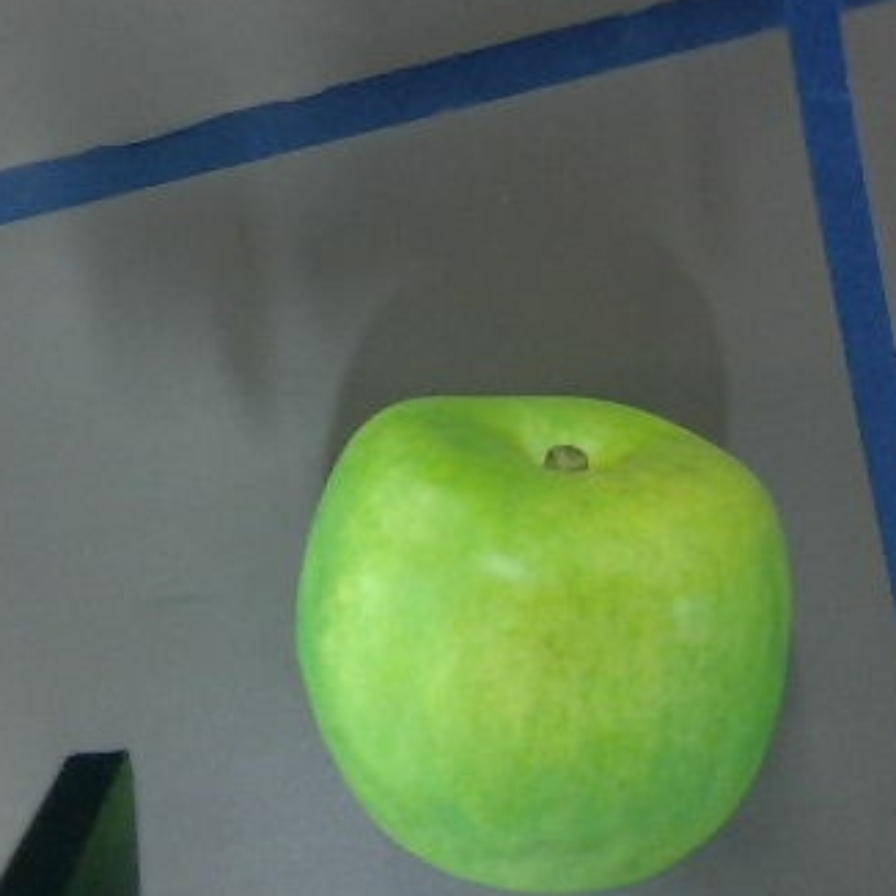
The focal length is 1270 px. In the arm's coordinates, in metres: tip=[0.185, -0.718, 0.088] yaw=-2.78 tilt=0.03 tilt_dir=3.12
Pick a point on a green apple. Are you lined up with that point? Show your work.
Green apple: pixel (542, 636)
Where the gripper would land: (501, 703)
Gap right in the image ≈ 0.006 m
Gap up in the image ≈ 0.010 m
Image right, in the arm's axes = (cos(yaw), sin(yaw)) = (cos(-2.78), sin(-2.78)) = (-0.935, -0.354)
Image up, in the arm's axes = (-sin(yaw), cos(yaw)) = (0.354, -0.935)
Move = gap right · image right + gap up · image up = 0.006 · (-0.935, -0.354) + 0.010 · (0.354, -0.935) = (-0.002, -0.011) m
New position = tip + move = (0.185, -0.718) + (-0.002, -0.011) = (0.183, -0.729) m
Length of the move = √((-0.002)² + (-0.011)²) = 0.011 m
Lined up (within 0.02 m)? 0.011 < 0.02, so yes
